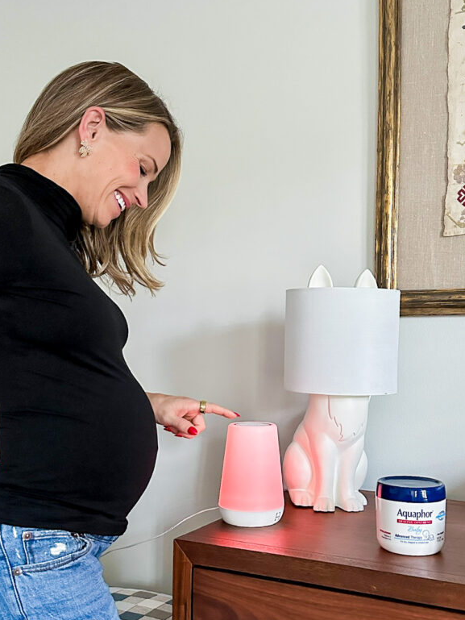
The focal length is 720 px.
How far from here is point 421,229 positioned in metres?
1.42

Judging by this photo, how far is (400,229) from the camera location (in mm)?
1442

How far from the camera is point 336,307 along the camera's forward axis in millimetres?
1205

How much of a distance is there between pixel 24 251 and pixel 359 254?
77 cm

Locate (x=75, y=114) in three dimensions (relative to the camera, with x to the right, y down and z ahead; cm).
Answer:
(-23, -29, 112)

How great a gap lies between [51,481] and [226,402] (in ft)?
2.35

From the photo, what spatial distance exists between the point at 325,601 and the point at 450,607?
179 mm

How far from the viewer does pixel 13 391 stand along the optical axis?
0.95 metres

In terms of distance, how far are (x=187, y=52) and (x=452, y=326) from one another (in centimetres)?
89

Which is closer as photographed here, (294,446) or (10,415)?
(10,415)

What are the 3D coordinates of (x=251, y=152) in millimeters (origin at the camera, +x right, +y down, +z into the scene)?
(44, -348, 1635)

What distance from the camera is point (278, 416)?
5.10 feet

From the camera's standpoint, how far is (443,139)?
1413 mm

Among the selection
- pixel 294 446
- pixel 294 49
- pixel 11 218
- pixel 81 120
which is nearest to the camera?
pixel 11 218

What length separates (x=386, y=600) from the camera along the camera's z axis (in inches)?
37.2

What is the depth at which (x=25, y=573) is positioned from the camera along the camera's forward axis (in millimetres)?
909

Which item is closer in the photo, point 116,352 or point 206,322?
point 116,352

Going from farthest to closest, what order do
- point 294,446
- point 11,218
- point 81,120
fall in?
point 294,446 > point 81,120 > point 11,218

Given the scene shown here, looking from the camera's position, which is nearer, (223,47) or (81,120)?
(81,120)

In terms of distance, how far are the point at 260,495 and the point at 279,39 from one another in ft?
3.27

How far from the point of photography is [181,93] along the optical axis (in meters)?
1.74

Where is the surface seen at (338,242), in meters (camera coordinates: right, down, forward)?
(0.22, -0.14, 1.51)

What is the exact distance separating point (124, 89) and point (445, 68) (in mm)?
646
